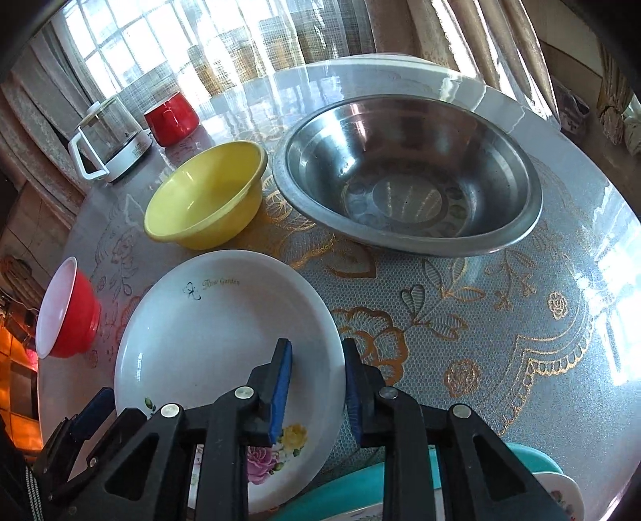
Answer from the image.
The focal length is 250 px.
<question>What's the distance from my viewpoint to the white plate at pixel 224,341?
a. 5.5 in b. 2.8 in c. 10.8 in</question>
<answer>a.</answer>
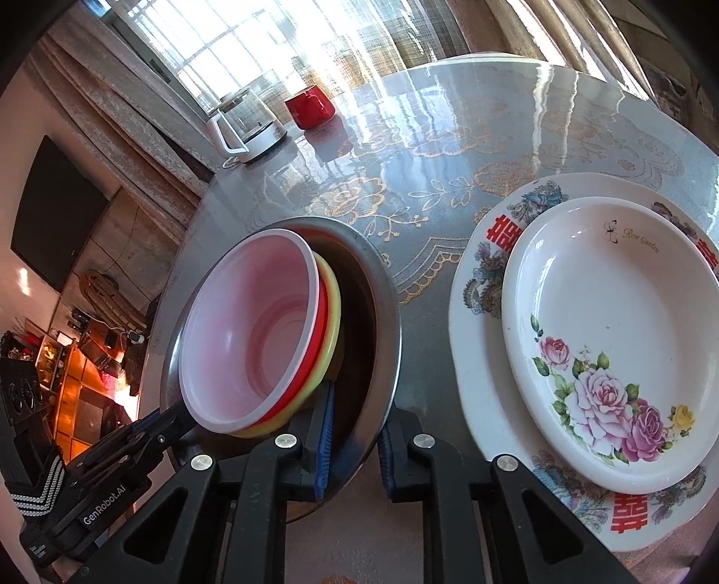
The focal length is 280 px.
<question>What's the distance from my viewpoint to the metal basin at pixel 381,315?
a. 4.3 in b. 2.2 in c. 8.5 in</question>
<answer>a.</answer>
